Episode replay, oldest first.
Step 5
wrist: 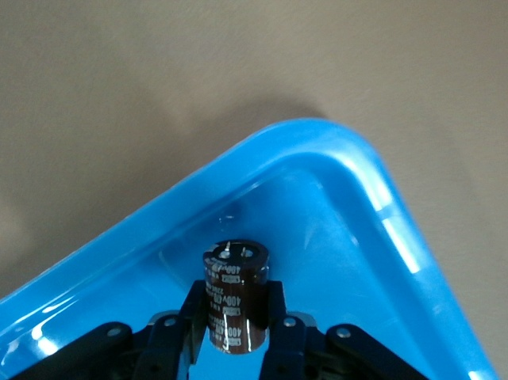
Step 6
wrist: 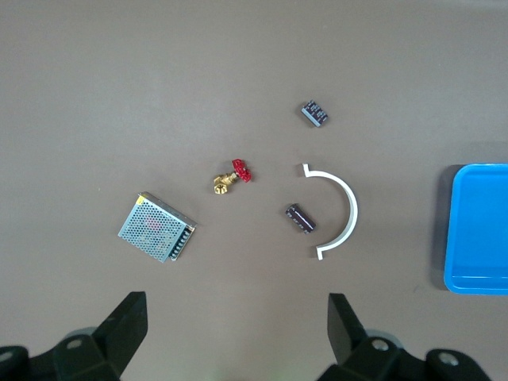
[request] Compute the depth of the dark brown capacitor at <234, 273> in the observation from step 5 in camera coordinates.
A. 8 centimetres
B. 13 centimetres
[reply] B.
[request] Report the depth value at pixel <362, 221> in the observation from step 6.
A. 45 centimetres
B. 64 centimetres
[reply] B.
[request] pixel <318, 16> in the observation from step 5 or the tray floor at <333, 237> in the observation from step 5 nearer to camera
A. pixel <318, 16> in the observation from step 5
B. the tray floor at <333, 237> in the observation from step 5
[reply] A.
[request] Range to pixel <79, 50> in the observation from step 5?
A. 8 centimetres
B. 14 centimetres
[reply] B.
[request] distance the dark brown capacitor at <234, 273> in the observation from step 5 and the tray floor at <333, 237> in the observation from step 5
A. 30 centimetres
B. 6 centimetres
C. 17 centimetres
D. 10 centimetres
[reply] B.
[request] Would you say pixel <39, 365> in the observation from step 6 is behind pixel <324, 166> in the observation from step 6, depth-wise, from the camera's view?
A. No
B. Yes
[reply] A.
